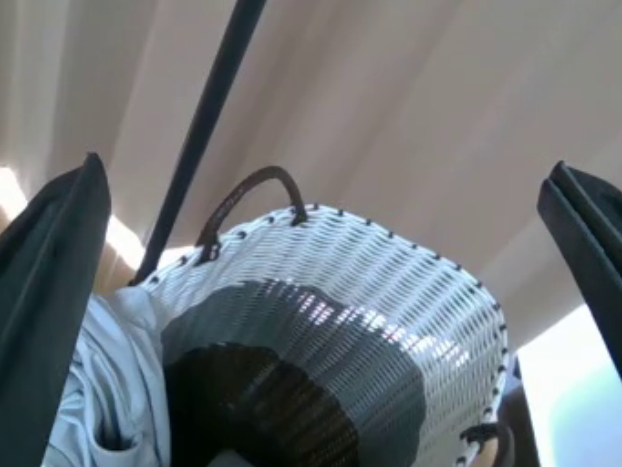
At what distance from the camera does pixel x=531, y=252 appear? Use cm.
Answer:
103.1
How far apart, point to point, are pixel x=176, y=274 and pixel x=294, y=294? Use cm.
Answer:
26.8
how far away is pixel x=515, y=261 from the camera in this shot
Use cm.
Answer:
104.8
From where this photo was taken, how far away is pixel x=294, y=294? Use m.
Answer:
0.784
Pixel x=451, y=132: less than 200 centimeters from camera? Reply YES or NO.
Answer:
YES
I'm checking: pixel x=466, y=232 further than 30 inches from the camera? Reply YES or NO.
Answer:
YES
